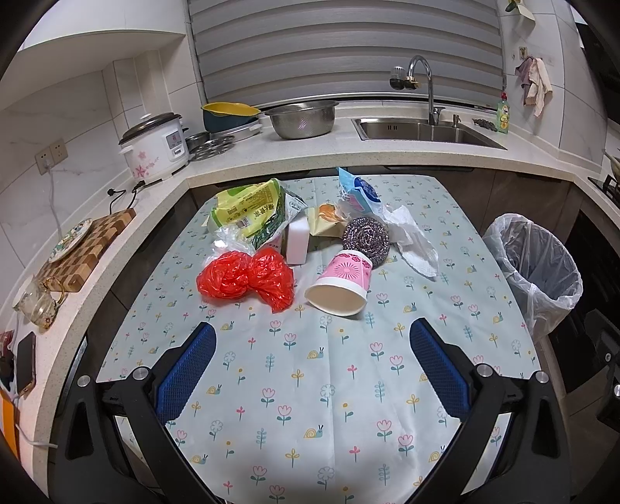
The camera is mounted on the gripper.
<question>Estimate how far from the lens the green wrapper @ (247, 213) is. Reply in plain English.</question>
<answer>Measured from the camera, the green wrapper @ (247, 213) is 474 mm away.</answer>
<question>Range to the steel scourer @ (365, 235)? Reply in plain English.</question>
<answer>From the viewpoint of this photo, the steel scourer @ (365, 235) is 349 mm away.</answer>
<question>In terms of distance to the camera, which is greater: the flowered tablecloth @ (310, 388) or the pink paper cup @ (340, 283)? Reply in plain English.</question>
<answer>Of the pair the flowered tablecloth @ (310, 388) and the pink paper cup @ (340, 283), the one farther out is the pink paper cup.</answer>
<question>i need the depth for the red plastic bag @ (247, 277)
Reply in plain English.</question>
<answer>From the lens, the red plastic bag @ (247, 277) is about 328 mm away.</answer>
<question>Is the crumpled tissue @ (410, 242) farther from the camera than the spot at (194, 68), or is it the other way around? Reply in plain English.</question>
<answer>As for the crumpled tissue @ (410, 242) and the spot at (194, 68), the farther away is the spot at (194, 68).</answer>
